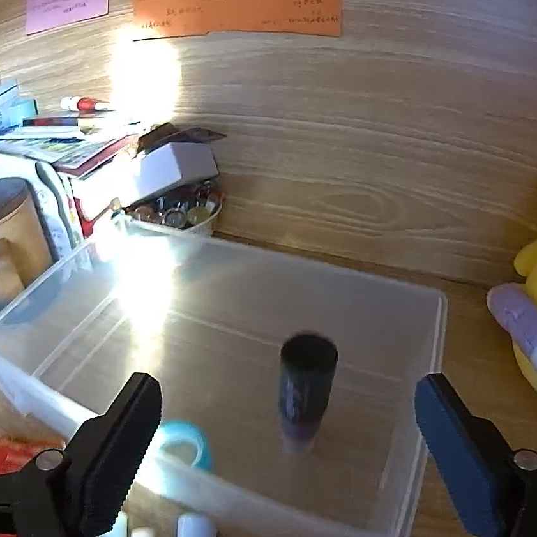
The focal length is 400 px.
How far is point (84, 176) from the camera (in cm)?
31.4
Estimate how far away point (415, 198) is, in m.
0.33
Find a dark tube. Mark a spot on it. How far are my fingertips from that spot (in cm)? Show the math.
Where the fingertips would meet: at (289, 388), depth ≈ 12.9 cm
Dark tube: at (308, 392), depth ≈ 17.5 cm
Forward = object depth - fingertip depth = 17.5 - 12.9 = 4.6 cm
Right of the fingertips ≈ 0.9 cm
Down from the fingertips ≈ 1.5 cm
Straight-line distance = sqrt(forward^2 + right^2 + down^2) = sqrt(4.6^2 + 0.9^2 + 1.5^2) = 4.9 cm
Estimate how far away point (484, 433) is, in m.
0.08
